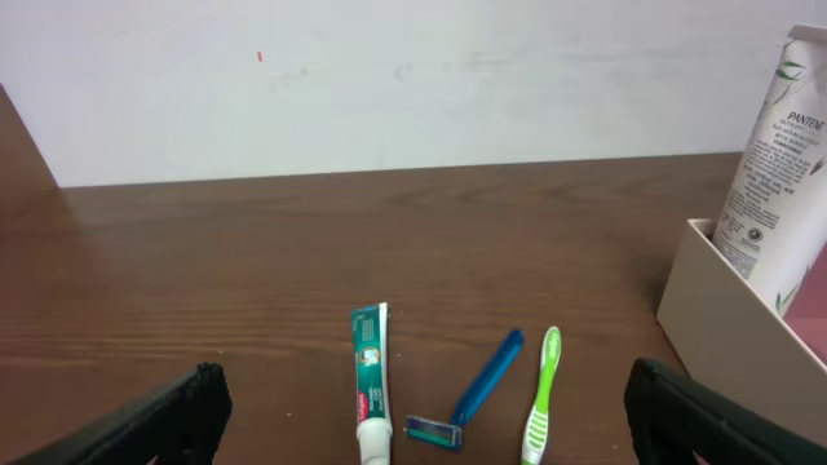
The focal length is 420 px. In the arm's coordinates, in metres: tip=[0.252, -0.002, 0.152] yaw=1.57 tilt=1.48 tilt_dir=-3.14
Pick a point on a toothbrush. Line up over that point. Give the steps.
Toothbrush: pixel (535, 437)
Spot straight below the gripper: below the picture
Error right in the picture ≈ 0.066 m
Error up in the picture ≈ 0.086 m
Picture right, in the arm's axes = (cos(yaw), sin(yaw)) = (cos(1.57), sin(1.57)) = (0.001, 1.000)
Picture up, in the arm's axes = (-sin(yaw), cos(yaw)) = (-1.000, 0.001)
Move = error right × picture right + error up × picture up = 0.066 × (0.001, 1.000) + 0.086 × (-1.000, 0.001) = (-0.086, 0.066) m
Target = tip + move = (0.252, -0.002) + (-0.086, 0.066) = (0.166, 0.064) m
Distance to move = √((-0.086)² + 0.066²) = 0.108 m
Already lined up (within 0.02 m)? 0.108 ≥ 0.02, so no
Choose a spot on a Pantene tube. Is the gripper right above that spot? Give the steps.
Pantene tube: pixel (770, 233)
Spot straight below the gripper: below the picture
Error right in the picture ≈ 0.195 m
Error up in the picture ≈ 0.134 m
Picture right, in the arm's axes = (cos(yaw), sin(yaw)) = (cos(1.57), sin(1.57)) = (0.001, 1.000)
Picture up, in the arm's axes = (-sin(yaw), cos(yaw)) = (-1.000, 0.001)
Move = error right × picture right + error up × picture up = 0.195 × (0.001, 1.000) + 0.134 × (-1.000, 0.001) = (-0.134, 0.195) m
Target = tip + move = (0.252, -0.002) + (-0.134, 0.195) = (0.118, 0.193) m
Distance to move = √((-0.134)² + 0.195²) = 0.237 m
Lined up (within 0.02 m)? 0.237 ≥ 0.02, so no
